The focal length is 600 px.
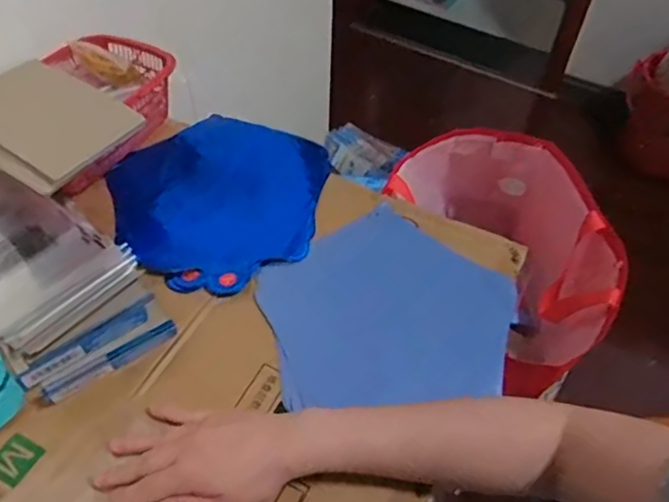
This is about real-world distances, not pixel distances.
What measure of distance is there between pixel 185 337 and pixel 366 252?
0.211m

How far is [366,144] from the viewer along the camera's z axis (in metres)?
1.190

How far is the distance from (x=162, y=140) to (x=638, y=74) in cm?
188.8

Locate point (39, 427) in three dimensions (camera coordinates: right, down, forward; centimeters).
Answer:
(-23.4, 14.0, 47.5)

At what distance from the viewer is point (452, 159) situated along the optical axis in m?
0.905

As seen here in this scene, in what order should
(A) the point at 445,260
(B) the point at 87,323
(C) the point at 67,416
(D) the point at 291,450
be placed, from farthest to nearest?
1. (A) the point at 445,260
2. (B) the point at 87,323
3. (C) the point at 67,416
4. (D) the point at 291,450

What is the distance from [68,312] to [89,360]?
0.066 meters

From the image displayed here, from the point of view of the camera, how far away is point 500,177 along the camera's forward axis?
899mm

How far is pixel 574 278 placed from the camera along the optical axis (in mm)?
815

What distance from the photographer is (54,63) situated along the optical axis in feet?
2.322

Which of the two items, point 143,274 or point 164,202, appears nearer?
point 143,274

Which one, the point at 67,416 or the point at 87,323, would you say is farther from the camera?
the point at 87,323

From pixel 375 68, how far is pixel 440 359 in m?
1.564

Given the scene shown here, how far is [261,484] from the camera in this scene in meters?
0.422

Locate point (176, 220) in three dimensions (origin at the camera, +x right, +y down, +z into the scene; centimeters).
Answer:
(-16.6, -3.3, 63.3)

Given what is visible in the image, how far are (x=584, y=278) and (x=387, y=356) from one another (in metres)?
0.319

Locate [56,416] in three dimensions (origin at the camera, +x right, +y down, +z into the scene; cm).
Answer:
(-22.2, 13.2, 47.7)

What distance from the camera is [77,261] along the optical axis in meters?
0.580

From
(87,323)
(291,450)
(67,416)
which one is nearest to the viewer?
(291,450)

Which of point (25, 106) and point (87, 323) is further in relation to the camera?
point (25, 106)

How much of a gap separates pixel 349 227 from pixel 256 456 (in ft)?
0.915

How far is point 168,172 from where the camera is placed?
68.6 centimetres

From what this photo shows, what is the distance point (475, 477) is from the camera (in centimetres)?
42.6
